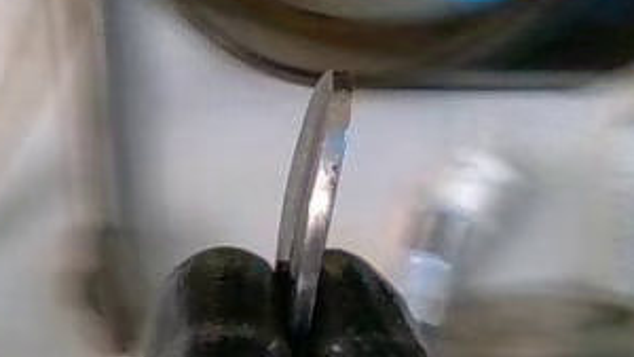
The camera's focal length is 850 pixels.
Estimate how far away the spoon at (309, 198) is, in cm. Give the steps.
Physical span ≈ 2.5 cm
Edge pixels: (287, 311), (334, 73)
Apparent span = √((334 - 287)² + (311 - 73)²) = 243 px
Depth = focal length · physical span / apparent span = 850 · 2.5 / 243 = 8.7 cm
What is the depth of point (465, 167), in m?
0.42
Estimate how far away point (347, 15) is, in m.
0.39
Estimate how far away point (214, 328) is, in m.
0.08
